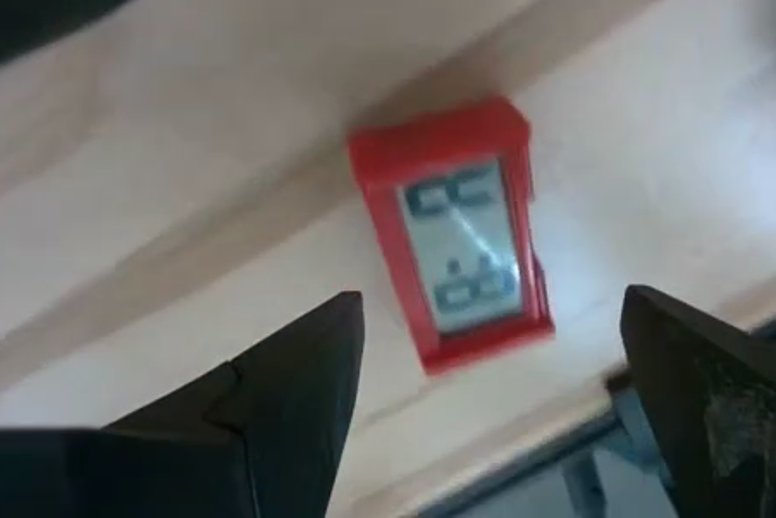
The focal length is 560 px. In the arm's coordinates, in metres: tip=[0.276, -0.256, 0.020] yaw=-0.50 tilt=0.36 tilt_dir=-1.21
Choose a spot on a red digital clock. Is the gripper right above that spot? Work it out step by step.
Red digital clock: pixel (443, 164)
Spot straight below the gripper: (469, 249)
Error right in the picture ~ -0.006 m
Error up in the picture ~ 0.023 m
Picture right, in the arm's axes = (cos(yaw), sin(yaw)) = (cos(-0.50), sin(-0.50)) = (0.878, -0.479)
Picture up, in the arm's axes = (-sin(yaw), cos(yaw)) = (0.479, 0.878)
Move = error right * picture right + error up * picture up = -0.006 * (0.878, -0.479) + 0.023 * (0.479, 0.878) = (0.006, 0.023) m
Target = tip + move = (0.276, -0.256) + (0.006, 0.023) = (0.282, -0.233) m
Length of the move = sqrt(0.006**2 + 0.023**2) = 0.024 m
Lined up (within 0.02 m)? 0.024 >= 0.02, so no
